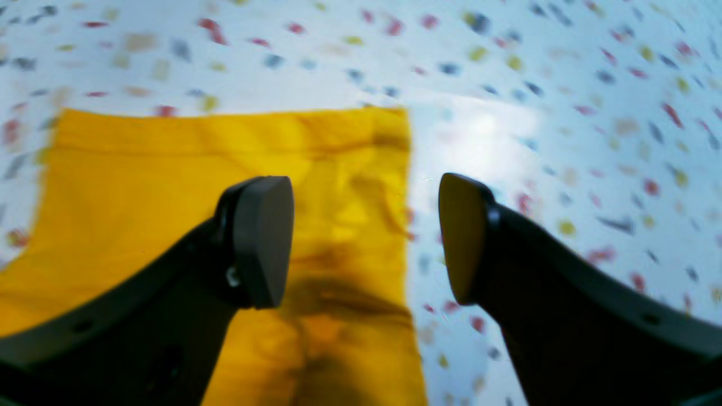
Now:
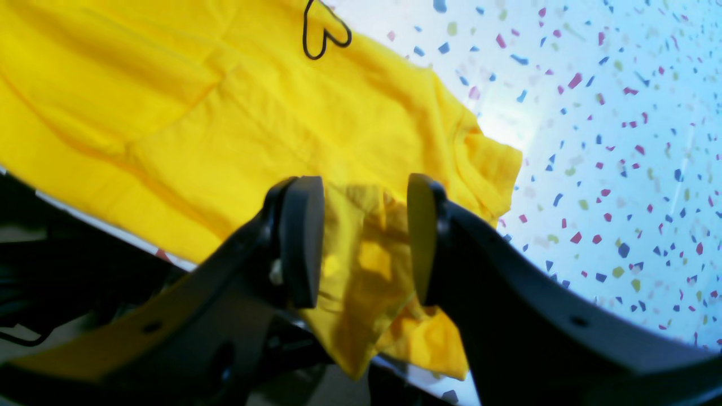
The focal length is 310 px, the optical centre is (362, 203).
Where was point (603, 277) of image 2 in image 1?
out of view
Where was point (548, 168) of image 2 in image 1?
out of view
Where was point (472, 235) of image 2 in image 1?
on the gripper
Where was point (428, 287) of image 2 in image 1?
on the gripper
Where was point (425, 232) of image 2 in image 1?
on the gripper
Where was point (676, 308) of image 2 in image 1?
out of view
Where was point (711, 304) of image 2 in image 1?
out of view
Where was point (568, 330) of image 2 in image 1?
on the gripper
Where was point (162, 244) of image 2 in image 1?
out of view
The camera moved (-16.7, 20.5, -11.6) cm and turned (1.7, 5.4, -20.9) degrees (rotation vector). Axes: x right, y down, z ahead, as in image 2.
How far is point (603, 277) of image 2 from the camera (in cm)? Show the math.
Match in image 1: out of view, so can't triangulate
Depth by eye ≈ 29.7 cm
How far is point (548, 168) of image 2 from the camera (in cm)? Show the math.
Match in image 1: out of view, so can't triangulate
Depth by eye ≈ 29.1 cm
